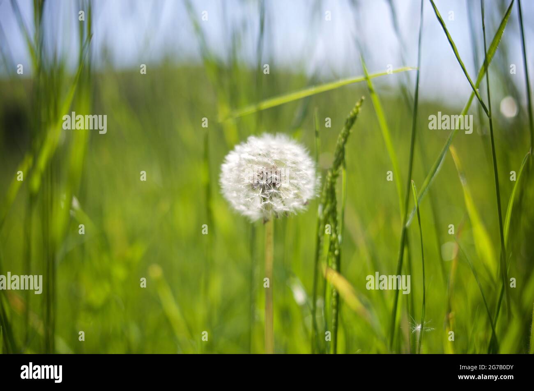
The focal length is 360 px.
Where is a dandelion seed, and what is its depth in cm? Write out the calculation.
Location: (268, 177)
Endpoints: (219, 179), (315, 175)
Apparent size = sqrt((315 - 219)^2 + (179 - 175)^2) = 96 px
Physical size ≈ 4.6 cm
Distance = focal length * physical size / apparent size = 360 * 4.6 / 96 = 17.2 cm
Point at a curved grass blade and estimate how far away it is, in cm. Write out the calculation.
Location: (305, 94)
Endpoints: (219, 118), (416, 68)
Apparent size = sqrt((416 - 219)^2 + (118 - 68)^2) = 203 px
Physical size ≈ 9.0 cm
Distance = focal length * physical size / apparent size = 360 * 9.0 / 203 = 16.0 cm
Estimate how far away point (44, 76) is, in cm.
14.8
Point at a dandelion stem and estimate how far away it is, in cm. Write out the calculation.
Location: (269, 288)
Endpoints: (269, 219), (269, 353)
Apparent size = 353 - 219 = 134 px
Physical size ≈ 6.0 cm
Distance = focal length * physical size / apparent size = 360 * 6.0 / 134 = 16.1 cm
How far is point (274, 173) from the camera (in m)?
0.171
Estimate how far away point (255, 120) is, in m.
0.213
